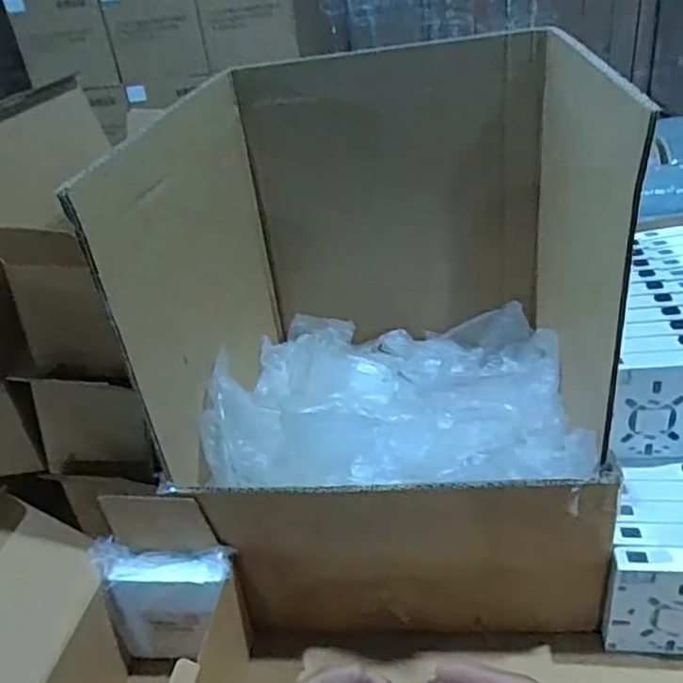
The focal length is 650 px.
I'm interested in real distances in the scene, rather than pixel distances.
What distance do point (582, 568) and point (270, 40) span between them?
243.3 centimetres

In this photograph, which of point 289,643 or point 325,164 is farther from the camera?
point 325,164

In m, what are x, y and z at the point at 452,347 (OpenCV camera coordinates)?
(0.115, 0.006, 0.674)

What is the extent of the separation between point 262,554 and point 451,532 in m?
0.14

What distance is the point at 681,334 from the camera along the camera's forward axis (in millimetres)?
493

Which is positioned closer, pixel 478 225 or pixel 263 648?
pixel 263 648

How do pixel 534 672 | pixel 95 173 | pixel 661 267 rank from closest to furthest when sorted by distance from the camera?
pixel 95 173 < pixel 534 672 < pixel 661 267

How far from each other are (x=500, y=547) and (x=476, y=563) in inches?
0.89

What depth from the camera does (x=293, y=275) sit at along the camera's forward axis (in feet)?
2.21

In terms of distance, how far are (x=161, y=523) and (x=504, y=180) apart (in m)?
0.43

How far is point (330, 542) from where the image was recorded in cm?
45.2

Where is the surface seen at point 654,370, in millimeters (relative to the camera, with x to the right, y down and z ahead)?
(228, 21, 470)

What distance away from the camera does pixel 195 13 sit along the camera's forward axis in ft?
7.92

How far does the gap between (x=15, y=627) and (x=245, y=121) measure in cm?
43.9

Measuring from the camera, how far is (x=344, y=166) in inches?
24.30

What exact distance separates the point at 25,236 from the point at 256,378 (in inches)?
9.69

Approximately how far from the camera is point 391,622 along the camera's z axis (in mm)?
490

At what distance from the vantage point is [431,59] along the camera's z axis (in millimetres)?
557

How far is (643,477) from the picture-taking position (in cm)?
49.3

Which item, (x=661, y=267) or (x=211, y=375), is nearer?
(x=211, y=375)

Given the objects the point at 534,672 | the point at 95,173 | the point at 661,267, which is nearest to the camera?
the point at 95,173

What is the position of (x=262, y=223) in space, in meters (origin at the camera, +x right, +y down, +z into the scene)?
(-0.078, -0.116, 0.634)

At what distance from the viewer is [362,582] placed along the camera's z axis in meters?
0.47
